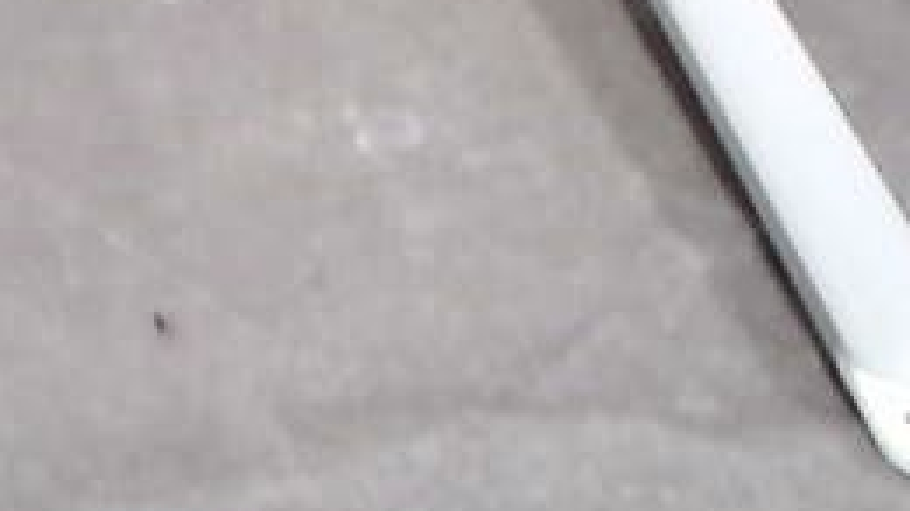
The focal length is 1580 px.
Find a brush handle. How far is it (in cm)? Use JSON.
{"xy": [897, 337], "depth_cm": 24.3}
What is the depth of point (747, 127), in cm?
28.0
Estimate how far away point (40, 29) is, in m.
0.342
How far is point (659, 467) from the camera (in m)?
0.242
